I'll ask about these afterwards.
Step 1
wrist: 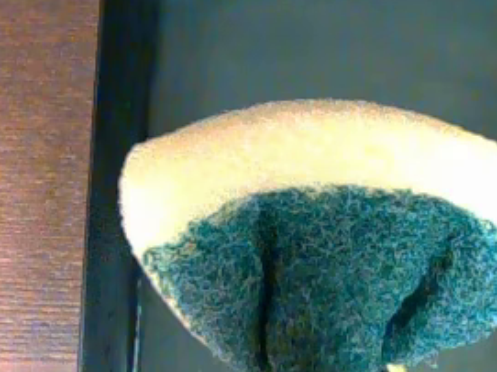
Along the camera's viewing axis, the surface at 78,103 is 24cm out.
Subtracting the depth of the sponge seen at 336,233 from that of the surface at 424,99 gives 14cm.
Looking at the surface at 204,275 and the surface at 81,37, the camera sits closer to the surface at 204,275.
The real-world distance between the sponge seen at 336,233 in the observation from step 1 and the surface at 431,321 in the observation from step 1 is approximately 2cm.
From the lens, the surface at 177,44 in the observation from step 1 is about 22cm away.
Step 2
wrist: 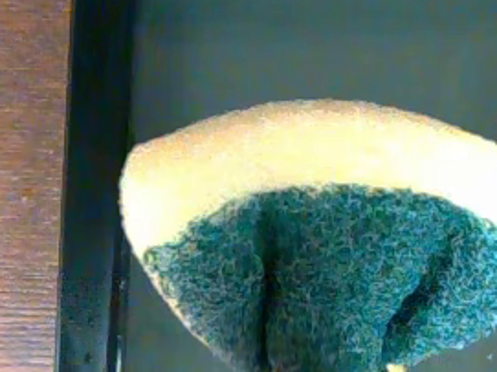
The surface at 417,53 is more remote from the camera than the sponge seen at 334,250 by 13cm.
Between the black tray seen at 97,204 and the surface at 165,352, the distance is 6cm.
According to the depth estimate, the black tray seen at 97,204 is 19cm from the camera.
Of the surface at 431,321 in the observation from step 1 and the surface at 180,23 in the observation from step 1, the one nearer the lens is the surface at 431,321 in the observation from step 1.
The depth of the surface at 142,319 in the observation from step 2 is 22cm.
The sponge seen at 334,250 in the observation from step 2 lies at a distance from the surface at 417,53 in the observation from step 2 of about 15cm.
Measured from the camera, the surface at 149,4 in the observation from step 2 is 21cm away.
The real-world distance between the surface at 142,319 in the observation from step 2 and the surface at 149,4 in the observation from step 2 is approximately 11cm.
